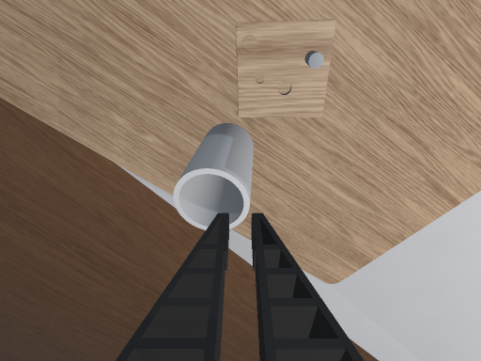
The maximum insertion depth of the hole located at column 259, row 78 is 0.5 centimetres.
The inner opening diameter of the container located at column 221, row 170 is 5.0 centimetres.
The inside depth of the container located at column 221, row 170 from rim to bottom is 10.0 centimetres.
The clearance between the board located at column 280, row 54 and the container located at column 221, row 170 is 1.0 centimetres.
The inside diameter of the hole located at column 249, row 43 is 1.4 centimetres.
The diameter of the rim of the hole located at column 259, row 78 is 0.9 centimetres.
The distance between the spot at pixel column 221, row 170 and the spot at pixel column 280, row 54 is 12.3 centimetres.
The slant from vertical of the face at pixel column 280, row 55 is 90°.
